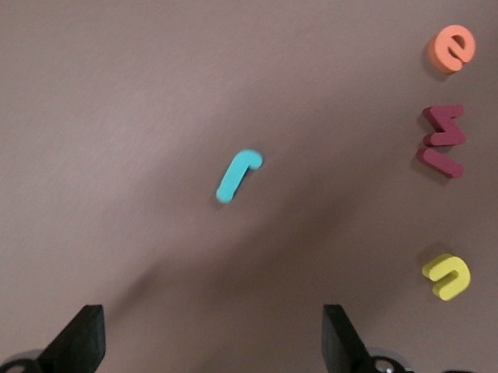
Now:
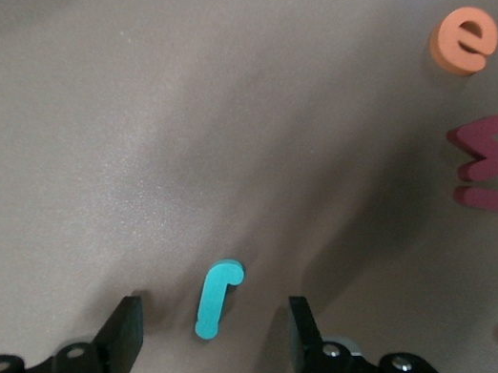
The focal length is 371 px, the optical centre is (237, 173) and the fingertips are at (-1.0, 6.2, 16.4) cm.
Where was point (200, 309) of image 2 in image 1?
[223, 180]
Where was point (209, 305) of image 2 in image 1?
[231, 178]
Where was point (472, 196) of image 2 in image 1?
[429, 155]
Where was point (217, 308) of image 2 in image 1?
[237, 182]
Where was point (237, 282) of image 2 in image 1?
[256, 166]
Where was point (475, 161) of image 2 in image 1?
[437, 132]
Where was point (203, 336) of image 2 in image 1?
[222, 198]
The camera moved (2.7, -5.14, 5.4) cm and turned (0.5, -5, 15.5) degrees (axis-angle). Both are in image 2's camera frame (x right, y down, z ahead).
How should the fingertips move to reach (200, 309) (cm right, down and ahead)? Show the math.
Same point in image 1: (223, 180)
Lens distortion: small
With the camera's turn undone = (223, 180) rotated by (-0.5, 5, -15.5) degrees = (258, 182)
Disparity in y = 182 - 309 = -127 px
Pixels from centre = 182 - 173 = 9 px
Depth = (focal length * move down - pixels from centre * move ahead) / disparity = (371 * (-5.14) - 9 * 5.4) / (-127) = (-1906.94 - 48.6) / (-127) = -1955.54 / (-127) = 15.4 cm
Right of the camera = (x - centre x) * depth / focal length = (200 - 237) * 15.4 / 371 = -1.5 cm
Down from the camera = (y - centre y) * depth / focal length = (309 - 173) * 15.4 / 371 = 5.6 cm
From the fingertips = (right, down, depth) - fingertips = (-1.5, 5.6, 15.4) - (-1.0, 6.2, 16.4) = (-0.5, -0.6, -1.0) cm
If I closed now, would that point be between the fingertips? yes
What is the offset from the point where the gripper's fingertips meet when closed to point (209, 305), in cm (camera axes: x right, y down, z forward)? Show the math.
Same point in image 1: (231, 178)
Lens distortion: small
With the camera's turn undone = (231, 178) rotated by (-0.5, 5, -15.5) degrees = (265, 178)
Disparity in y = 178 - 305 = -127 px
Pixels from centre = 178 - 173 = 5 px
Depth = (focal length * move down - pixels from centre * move ahead) / disparity = (371 * (-5.14) - 5 * 5.4) / (-127) = (-1906.94 - 27) / (-127) = -1933.94 / (-127) = 15.2 cm
Right of the camera = (x - centre x) * depth / focal length = (209 - 237) * 15.2 / 371 = -1.1 cm
Down from the camera = (y - centre y) * depth / focal length = (305 - 173) * 15.2 / 371 = 5.4 cm
From the fingertips = (right, down, depth) - fingertips = (-1.1, 5.4, 15.2) - (-1.0, 6.2, 16.4) = (-0.1, -0.8, -1.2) cm
If I closed now, would that point be between the fingertips? yes
